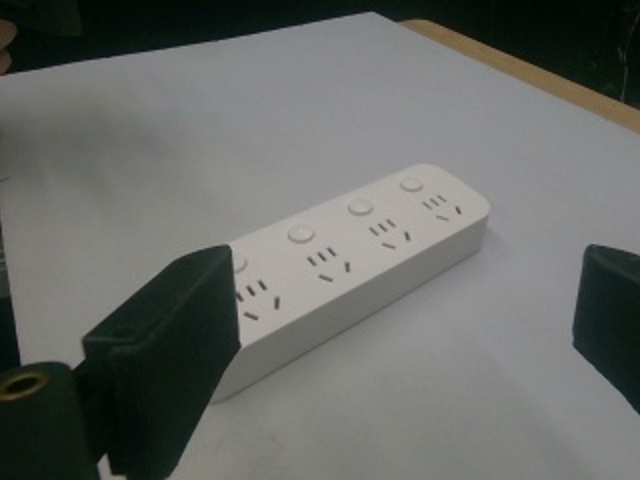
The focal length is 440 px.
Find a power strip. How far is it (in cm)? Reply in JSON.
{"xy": [329, 265], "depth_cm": 23.3}
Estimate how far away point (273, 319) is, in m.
0.205
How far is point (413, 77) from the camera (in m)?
0.508
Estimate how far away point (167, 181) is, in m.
0.335
